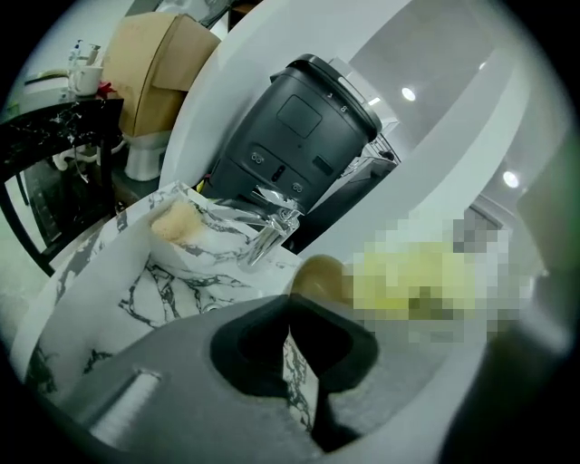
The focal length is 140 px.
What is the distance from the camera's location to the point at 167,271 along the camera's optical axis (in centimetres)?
25.5

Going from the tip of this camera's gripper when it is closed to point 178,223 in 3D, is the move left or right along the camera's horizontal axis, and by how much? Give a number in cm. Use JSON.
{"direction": "left", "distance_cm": 20.0}

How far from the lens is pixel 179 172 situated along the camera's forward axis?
55.7 cm

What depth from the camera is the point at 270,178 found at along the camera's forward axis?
2.016 ft

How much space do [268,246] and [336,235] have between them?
16.26 inches

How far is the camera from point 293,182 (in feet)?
2.079

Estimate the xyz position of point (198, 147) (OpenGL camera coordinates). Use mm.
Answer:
(-456, 406, -551)

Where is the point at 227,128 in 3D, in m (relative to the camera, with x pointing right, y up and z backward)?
(-0.356, 0.574, -0.641)

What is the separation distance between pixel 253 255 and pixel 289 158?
482 mm

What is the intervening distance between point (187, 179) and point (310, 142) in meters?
0.695

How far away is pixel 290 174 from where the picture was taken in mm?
608

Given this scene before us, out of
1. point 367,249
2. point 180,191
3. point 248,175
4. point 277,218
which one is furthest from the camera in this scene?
point 248,175

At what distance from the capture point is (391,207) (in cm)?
38.8

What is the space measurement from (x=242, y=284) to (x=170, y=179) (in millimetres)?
686

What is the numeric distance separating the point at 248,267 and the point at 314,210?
95.2 centimetres

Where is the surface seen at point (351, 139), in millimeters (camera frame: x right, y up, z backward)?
(278, 402, -522)

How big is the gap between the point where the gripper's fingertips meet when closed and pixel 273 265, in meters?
0.226

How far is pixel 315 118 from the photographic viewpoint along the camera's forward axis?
1.524 ft

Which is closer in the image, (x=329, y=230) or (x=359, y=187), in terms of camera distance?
(x=329, y=230)

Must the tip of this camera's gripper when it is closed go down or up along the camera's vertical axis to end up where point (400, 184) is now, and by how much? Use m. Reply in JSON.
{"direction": "up", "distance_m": 0.212}

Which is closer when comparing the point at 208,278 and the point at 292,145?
the point at 208,278

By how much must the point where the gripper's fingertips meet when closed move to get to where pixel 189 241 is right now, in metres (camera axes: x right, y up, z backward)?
(-0.193, 0.029, -0.112)

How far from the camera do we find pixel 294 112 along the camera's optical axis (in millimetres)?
454

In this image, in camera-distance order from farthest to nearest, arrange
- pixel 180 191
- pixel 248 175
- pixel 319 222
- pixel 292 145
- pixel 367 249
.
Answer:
1. pixel 319 222
2. pixel 248 175
3. pixel 292 145
4. pixel 367 249
5. pixel 180 191

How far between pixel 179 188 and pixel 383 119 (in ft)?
21.846

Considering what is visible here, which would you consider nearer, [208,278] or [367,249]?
[208,278]

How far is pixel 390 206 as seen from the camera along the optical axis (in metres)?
0.399
